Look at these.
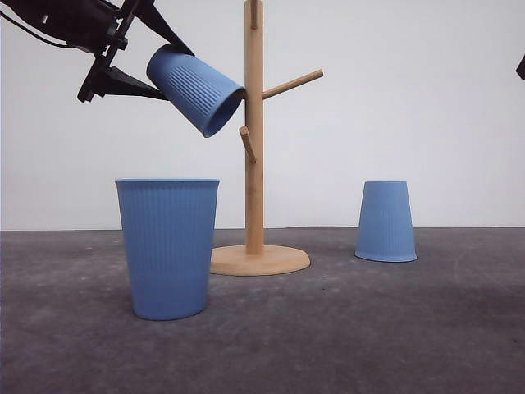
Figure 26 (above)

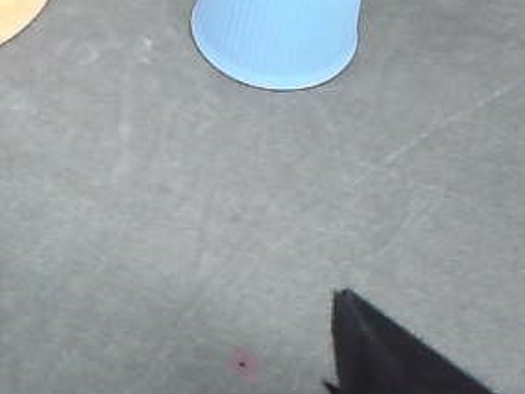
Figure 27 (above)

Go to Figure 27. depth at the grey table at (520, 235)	37 cm
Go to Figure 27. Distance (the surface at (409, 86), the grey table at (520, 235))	9 cm
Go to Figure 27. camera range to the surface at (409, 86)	41 cm
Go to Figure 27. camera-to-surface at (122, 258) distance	34 cm
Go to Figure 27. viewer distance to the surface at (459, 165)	39 cm
